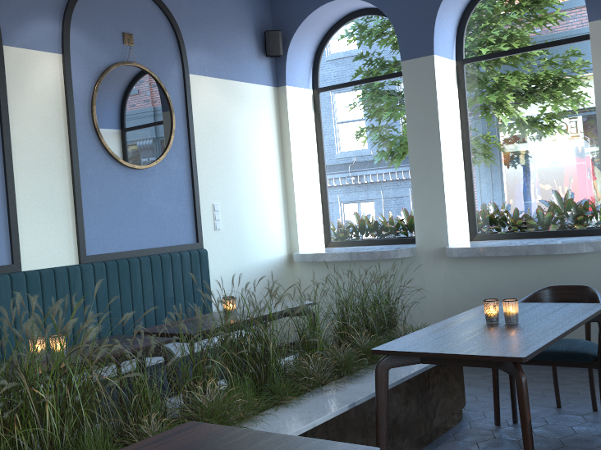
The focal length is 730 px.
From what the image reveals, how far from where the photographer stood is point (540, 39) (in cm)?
632

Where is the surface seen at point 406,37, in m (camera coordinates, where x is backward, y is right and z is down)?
(-6.50, 0.95, -1.68)

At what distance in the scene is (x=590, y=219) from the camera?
617cm

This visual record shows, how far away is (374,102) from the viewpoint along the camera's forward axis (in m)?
7.29

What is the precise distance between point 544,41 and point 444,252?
2024 mm

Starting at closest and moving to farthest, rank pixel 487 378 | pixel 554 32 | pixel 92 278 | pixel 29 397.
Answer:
pixel 29 397
pixel 92 278
pixel 487 378
pixel 554 32

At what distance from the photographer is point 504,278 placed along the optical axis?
20.1 ft

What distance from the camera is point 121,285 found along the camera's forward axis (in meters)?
5.48

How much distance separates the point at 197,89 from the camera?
6.40m

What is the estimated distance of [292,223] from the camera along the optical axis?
735 cm

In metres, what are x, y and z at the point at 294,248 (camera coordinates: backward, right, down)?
(-7.36, -0.06, 0.24)

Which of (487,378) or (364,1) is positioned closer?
(487,378)

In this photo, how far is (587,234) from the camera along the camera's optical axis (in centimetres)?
618

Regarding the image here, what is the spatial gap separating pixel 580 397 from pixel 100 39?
433 centimetres

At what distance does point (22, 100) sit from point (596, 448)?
13.7 ft

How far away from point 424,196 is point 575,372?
76.0 inches

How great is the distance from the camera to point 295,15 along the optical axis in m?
7.18

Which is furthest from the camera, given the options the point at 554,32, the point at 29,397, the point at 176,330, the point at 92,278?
the point at 554,32

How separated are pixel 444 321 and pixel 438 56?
327 cm

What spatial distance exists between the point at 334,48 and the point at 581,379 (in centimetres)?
404

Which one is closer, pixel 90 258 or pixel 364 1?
pixel 90 258

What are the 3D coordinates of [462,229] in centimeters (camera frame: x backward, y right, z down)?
(-666, 148, 4)

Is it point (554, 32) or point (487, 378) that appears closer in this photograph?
point (487, 378)
